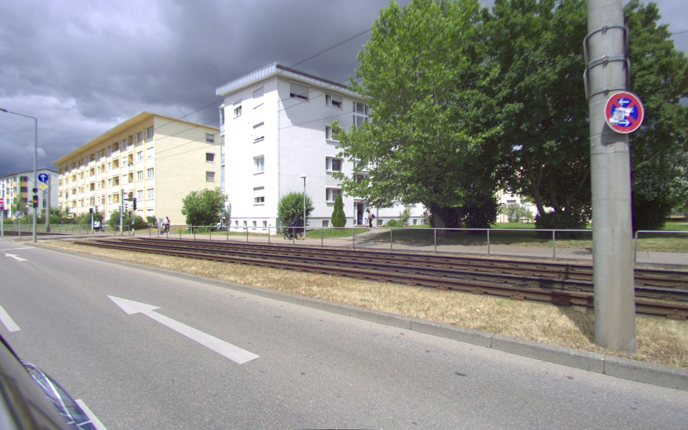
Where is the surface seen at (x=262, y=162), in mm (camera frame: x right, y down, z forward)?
(-6198, -4091, 29228)

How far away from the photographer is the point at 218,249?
1895 centimetres

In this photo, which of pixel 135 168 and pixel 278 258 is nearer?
pixel 278 258

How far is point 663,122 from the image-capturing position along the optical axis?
1519 cm

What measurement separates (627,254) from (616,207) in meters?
7.82

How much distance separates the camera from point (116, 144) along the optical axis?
54.9 metres

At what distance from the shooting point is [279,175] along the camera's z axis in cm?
2881

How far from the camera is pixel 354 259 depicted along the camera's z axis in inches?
517

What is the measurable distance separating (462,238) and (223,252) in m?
11.8

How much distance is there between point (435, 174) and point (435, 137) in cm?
392

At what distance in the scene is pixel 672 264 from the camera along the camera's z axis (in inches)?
385

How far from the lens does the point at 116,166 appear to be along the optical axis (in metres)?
54.9

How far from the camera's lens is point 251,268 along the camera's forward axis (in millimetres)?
11250

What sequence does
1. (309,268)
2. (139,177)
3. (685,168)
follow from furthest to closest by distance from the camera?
(139,177) → (685,168) → (309,268)

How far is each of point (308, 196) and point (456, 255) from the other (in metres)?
18.7

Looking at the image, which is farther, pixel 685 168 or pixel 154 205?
pixel 154 205

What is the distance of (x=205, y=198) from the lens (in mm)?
34538

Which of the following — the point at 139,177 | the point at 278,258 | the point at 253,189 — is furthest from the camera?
the point at 139,177

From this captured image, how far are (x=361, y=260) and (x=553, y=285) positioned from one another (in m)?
6.70

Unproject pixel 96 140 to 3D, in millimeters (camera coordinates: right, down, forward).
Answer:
(-39321, -11598, 58051)

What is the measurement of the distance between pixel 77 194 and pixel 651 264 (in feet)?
294

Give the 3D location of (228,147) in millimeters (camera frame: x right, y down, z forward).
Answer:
(-10693, -6280, 34612)

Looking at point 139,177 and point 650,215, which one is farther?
point 139,177
